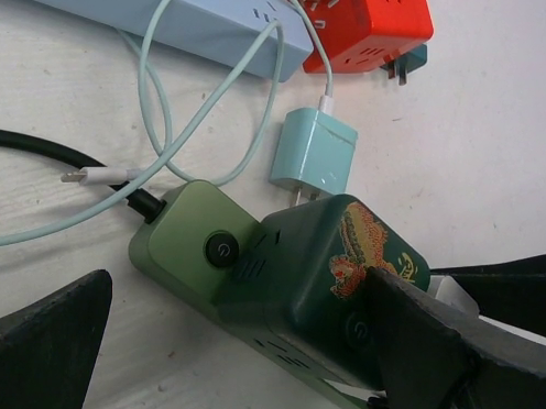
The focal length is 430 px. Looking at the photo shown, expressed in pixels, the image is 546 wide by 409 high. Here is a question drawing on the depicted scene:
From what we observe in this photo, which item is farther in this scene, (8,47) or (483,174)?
(483,174)

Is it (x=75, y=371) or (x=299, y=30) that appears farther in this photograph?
(x=299, y=30)

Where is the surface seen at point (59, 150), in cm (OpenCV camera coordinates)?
(-9.2, -2.4, 18.2)

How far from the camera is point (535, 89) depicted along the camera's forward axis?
47.0 centimetres

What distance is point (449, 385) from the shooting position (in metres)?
0.09

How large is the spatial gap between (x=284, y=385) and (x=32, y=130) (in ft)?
0.59

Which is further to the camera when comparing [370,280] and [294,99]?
[294,99]

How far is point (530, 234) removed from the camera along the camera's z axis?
16.33 inches

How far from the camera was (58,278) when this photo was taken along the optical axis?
179mm

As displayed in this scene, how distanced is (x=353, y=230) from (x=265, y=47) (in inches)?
4.55

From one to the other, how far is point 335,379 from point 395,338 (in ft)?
0.17

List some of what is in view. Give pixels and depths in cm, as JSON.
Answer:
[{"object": "red cube socket", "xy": [364, 3], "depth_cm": 23.1}, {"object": "dragon charger", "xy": [342, 269], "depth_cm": 14.5}, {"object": "teal charger", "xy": [312, 151], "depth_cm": 23.3}]

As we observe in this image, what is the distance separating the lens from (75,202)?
0.19 metres

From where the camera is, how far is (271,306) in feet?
0.45

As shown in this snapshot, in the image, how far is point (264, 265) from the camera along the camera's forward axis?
0.527 feet

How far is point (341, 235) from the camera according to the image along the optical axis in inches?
5.78

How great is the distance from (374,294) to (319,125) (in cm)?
12.3

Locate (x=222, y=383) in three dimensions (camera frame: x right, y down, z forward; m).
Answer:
(-0.025, 0.090, 0.214)
